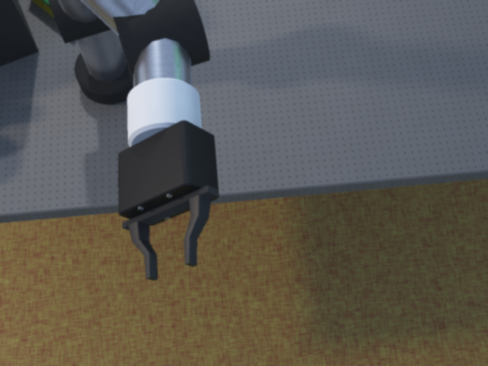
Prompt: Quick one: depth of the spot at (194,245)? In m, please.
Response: 0.555 metres.

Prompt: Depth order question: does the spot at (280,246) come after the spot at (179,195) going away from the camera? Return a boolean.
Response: True

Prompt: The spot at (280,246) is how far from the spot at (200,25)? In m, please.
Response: 1.148 metres.

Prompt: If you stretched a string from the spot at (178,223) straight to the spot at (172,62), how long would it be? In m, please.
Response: 1.164 metres.

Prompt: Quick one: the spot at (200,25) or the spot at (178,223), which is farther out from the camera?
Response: The spot at (178,223).

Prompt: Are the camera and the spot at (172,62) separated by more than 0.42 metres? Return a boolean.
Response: True

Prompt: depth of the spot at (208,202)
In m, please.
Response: 0.563 metres.

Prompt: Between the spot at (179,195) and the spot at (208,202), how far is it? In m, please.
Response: 0.026 metres.

